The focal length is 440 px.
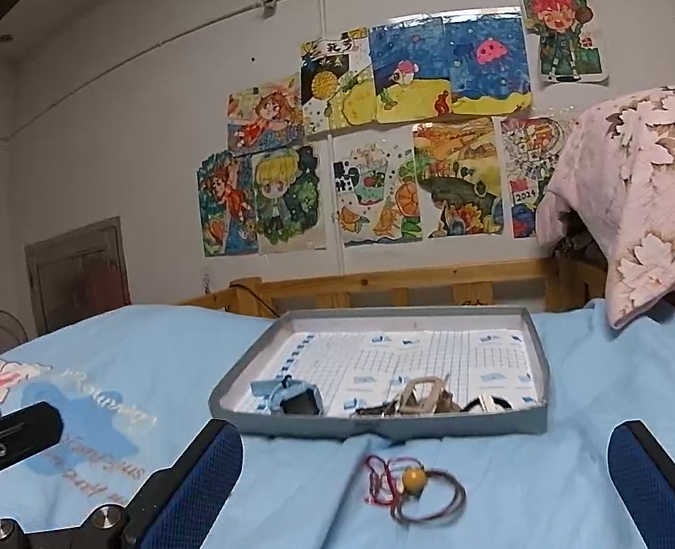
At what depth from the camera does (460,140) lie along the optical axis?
125.9 centimetres

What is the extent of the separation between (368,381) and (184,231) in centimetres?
133.6

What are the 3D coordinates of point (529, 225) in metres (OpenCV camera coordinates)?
(0.570, -0.153, 1.221)

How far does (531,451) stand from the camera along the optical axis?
0.29m

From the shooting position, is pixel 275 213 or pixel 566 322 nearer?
pixel 566 322

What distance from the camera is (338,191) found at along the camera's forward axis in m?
1.41

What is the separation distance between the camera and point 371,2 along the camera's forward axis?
1.29m

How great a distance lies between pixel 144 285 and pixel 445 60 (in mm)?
1441

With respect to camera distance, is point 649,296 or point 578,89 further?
point 578,89

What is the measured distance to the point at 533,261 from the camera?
1.19 metres

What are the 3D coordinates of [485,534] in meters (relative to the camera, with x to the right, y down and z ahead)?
(0.081, 0.153, 0.214)

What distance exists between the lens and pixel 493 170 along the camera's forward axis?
1.24 meters

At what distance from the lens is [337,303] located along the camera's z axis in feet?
4.61

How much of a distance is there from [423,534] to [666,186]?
1.638ft

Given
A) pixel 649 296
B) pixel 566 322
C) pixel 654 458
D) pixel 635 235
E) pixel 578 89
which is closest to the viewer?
pixel 654 458

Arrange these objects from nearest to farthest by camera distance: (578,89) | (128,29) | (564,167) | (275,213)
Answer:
(564,167) → (578,89) → (275,213) → (128,29)

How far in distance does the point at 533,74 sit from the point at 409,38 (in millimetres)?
413

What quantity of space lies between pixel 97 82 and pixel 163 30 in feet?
1.46

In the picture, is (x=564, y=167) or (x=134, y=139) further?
(x=134, y=139)

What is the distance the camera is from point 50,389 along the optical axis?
0.46 metres

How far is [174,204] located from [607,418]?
1.65 meters

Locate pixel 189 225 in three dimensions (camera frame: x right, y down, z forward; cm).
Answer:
(-57.8, -19.0, 162.0)

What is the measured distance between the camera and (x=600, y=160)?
1.895ft
